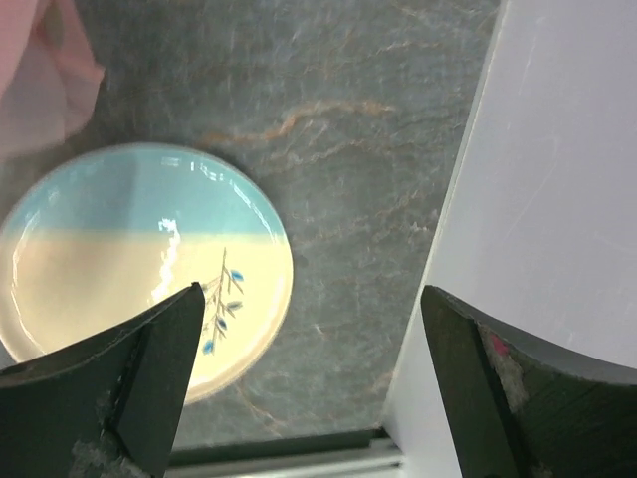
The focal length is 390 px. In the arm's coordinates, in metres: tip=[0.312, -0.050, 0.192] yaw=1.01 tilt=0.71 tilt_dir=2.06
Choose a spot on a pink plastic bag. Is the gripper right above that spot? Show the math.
Pink plastic bag: at (52, 75)
Going straight down, the gripper lands at: (224, 212)
Offset right in the picture ≈ -0.101 m
Offset up in the picture ≈ 0.096 m
Picture right, in the arm's axes = (cos(yaw), sin(yaw)) = (cos(1.01), sin(1.01)) = (0.532, 0.847)
Picture up, in the arm's axes = (-sin(yaw), cos(yaw)) = (-0.847, 0.532)
Move = offset right × picture right + offset up × picture up = -0.101 × (0.532, 0.847) + 0.096 × (-0.847, 0.532) = (-0.135, -0.034) m
Target = tip + move = (0.312, -0.050) + (-0.135, -0.034) = (0.177, -0.084) m
Distance to move = √((-0.135)² + (-0.034)²) = 0.139 m
Lined up (within 0.02 m)? 0.139 ≥ 0.02, so no
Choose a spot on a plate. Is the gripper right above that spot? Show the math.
Plate: at (131, 223)
Going straight down, the gripper lands at: (224, 212)
Offset right in the picture ≈ -0.068 m
Offset up in the picture ≈ -0.003 m
Picture right, in the arm's axes = (cos(yaw), sin(yaw)) = (cos(1.01), sin(1.01)) = (0.532, 0.847)
Picture up, in the arm's axes = (-sin(yaw), cos(yaw)) = (-0.847, 0.532)
Move = offset right × picture right + offset up × picture up = -0.068 × (0.532, 0.847) + (-0.003) × (-0.847, 0.532) = (-0.034, -0.059) m
Target = tip + move = (0.312, -0.050) + (-0.034, -0.059) = (0.278, -0.109) m
Distance to move = √((-0.034)² + (-0.059)²) = 0.068 m
Lined up (within 0.02 m)? 0.068 ≥ 0.02, so no
